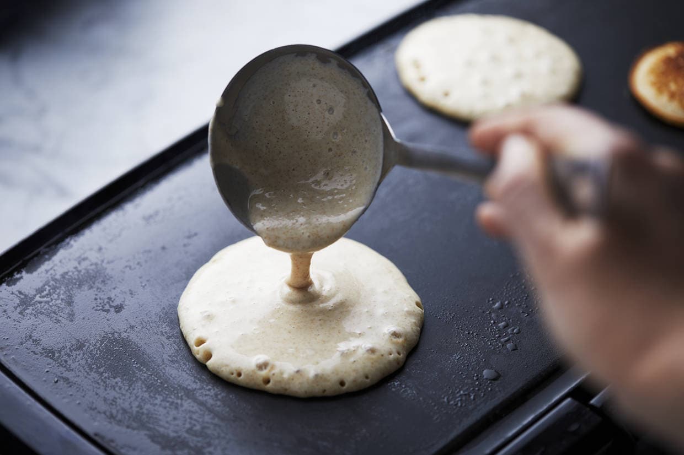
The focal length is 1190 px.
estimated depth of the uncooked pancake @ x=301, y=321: 652 mm
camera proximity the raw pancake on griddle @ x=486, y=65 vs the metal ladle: The metal ladle
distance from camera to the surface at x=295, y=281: 662 mm
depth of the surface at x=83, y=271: 689 mm
